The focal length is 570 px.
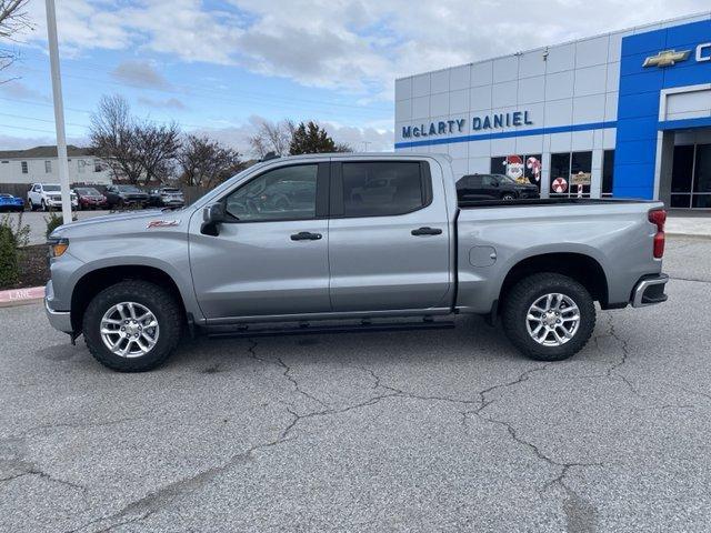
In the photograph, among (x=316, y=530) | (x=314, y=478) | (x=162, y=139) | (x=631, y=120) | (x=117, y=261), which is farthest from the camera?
(x=162, y=139)

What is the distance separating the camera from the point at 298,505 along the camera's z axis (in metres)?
2.98

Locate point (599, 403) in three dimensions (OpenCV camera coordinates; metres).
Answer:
(1.85, 1.04, 4.29)

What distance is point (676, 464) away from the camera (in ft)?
11.0

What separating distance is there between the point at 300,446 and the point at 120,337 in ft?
7.41

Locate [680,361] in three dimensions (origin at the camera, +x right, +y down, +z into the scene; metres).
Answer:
(3.03, 0.89, 5.27)

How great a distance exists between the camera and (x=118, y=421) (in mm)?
4102

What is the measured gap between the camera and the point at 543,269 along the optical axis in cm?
541

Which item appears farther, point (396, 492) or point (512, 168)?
point (512, 168)

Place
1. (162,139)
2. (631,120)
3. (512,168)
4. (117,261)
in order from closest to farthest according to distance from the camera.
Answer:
1. (117,261)
2. (631,120)
3. (512,168)
4. (162,139)

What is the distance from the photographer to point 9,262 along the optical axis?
888 cm

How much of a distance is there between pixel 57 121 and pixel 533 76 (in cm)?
2574

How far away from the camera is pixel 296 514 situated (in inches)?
114

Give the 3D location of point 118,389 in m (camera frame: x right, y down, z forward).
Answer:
(-1.99, 1.03, 4.75)

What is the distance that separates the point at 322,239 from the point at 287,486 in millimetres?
2315

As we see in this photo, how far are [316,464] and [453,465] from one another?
0.83 m

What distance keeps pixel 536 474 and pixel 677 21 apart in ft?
90.6

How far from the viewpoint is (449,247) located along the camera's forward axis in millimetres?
5059

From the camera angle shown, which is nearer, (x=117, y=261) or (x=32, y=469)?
(x=32, y=469)

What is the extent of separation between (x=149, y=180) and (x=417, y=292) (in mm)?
49699

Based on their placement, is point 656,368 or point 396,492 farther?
point 656,368

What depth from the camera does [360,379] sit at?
4898 mm

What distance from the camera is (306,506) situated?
117 inches
